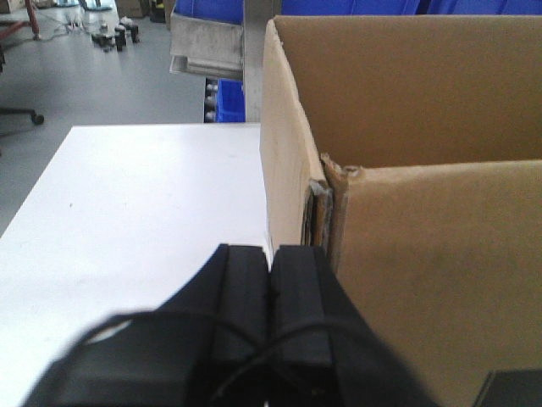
<question>At what distance from the camera does the spot at (165, 225) appear? Measure in centimeters. Leave out the unit.</question>
<answer>55.5</answer>
<question>I'd like to know the distance between the spot at (40, 234) and the spot at (91, 201). Measure in centimeters. Leave out the unit.</question>
<answer>8.3</answer>
<question>What's the distance between the spot at (450, 90) and the spot at (165, 181)? Measure in centimeters. Leave out the unit.</question>
<answer>40.7</answer>
<question>Could you check if the spot at (380, 14) is closer to the camera than 46 cm?</question>
<answer>no</answer>
<question>how far behind the spot at (40, 234), depth-wise, is the spot at (229, 153)? Measure in centimeters. Leave out the unit.</question>
<answer>19.1</answer>
<question>Tell me how far into the scene the spot at (165, 181) sits, measured from the camera. Measure in centimeters. Leave out the unit.</question>
<answer>63.7</answer>
